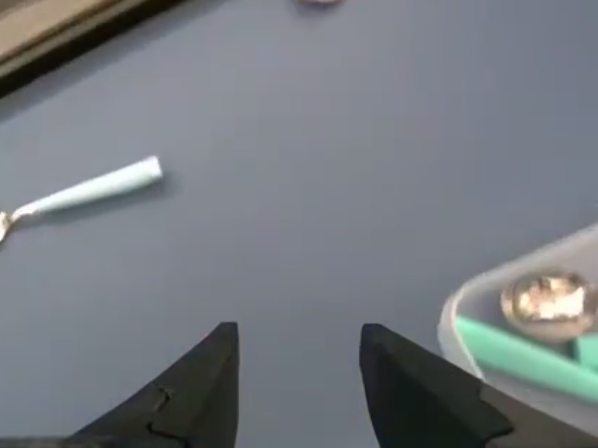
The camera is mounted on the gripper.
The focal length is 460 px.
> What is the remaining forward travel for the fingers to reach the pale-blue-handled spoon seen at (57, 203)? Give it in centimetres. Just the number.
20.8
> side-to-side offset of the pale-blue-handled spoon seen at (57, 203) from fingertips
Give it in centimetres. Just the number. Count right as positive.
-14.7
